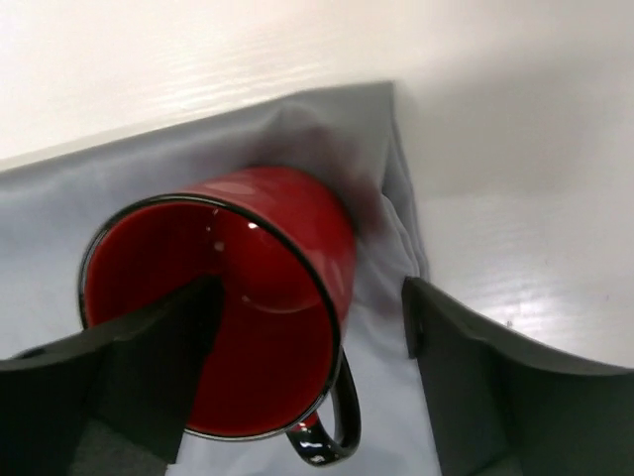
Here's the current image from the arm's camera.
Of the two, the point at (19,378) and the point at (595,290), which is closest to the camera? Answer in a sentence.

The point at (19,378) is nearer.

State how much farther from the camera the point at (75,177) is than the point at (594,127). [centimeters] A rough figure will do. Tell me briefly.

About 4 cm further away.

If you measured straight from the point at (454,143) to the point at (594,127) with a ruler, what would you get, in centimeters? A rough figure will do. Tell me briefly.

Straight line: 6 cm.

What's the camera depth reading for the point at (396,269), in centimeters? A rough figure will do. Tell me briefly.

Approximately 19 cm.

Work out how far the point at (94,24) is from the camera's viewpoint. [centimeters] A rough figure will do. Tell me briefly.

Around 18 cm.

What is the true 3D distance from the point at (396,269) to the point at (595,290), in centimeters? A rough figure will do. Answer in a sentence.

I get 9 cm.

